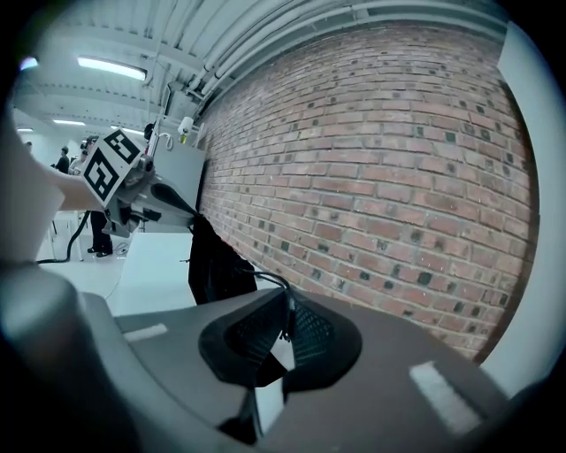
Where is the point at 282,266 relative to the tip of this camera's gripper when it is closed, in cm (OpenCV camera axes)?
(-0.6, 14.5, 50.0)

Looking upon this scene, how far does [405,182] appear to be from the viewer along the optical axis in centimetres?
32.3

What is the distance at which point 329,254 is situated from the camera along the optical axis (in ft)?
1.56

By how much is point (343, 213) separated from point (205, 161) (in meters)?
1.58

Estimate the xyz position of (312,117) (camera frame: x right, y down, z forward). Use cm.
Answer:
(12.7, -50.0, 52.0)

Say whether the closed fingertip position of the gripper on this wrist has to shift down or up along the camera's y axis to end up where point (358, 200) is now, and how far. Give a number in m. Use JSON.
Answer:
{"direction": "up", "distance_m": 0.134}

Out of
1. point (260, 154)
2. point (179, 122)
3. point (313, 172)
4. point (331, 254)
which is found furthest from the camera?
point (179, 122)

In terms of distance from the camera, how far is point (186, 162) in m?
1.03

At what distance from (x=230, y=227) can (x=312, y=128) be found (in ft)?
2.55

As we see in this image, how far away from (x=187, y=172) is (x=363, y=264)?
1510mm

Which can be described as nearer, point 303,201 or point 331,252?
point 331,252

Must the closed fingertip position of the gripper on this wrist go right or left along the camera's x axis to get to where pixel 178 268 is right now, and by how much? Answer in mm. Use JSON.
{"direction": "left", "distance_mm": 457}

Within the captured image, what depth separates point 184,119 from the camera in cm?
102.1

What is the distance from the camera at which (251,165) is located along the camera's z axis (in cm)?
77.2

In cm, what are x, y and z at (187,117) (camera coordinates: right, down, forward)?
(-108.3, -118.0, 103.1)

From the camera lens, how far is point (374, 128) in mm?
367

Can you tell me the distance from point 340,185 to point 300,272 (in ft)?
1.26

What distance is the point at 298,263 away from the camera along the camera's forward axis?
0.56m

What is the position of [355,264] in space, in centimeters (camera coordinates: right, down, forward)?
(24.1, 13.6, 41.6)

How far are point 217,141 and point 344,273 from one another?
1562mm

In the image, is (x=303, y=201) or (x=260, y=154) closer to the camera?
(x=303, y=201)

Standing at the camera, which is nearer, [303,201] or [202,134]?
[303,201]

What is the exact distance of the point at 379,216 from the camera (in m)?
0.38

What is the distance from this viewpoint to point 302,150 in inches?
21.87

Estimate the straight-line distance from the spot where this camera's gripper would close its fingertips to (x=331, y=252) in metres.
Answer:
0.41

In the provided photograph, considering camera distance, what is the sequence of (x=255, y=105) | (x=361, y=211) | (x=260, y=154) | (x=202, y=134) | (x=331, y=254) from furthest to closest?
(x=202, y=134) > (x=255, y=105) > (x=260, y=154) > (x=331, y=254) > (x=361, y=211)

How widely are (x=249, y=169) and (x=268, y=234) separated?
43.2 centimetres
